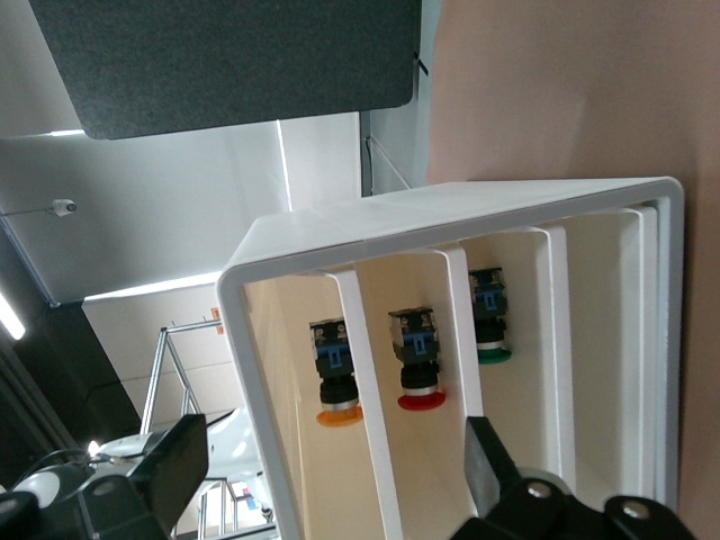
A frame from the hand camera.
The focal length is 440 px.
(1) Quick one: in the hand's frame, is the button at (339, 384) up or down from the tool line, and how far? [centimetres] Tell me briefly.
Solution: It's 3 centimetres down in the gripper's frame.
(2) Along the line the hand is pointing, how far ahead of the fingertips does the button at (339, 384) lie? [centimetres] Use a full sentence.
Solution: To be level with the button at (339, 384), the gripper must still advance 16 centimetres.
